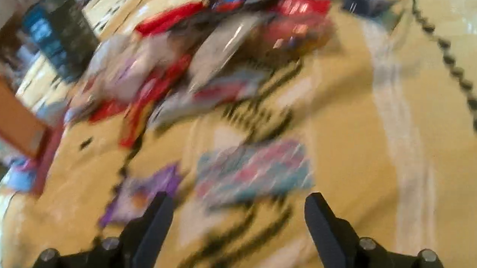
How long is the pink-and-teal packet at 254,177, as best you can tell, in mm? 82 millimetres.
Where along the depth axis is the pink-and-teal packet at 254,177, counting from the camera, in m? 0.151 metres.
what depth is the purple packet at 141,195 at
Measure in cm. 16.7 centimetres.
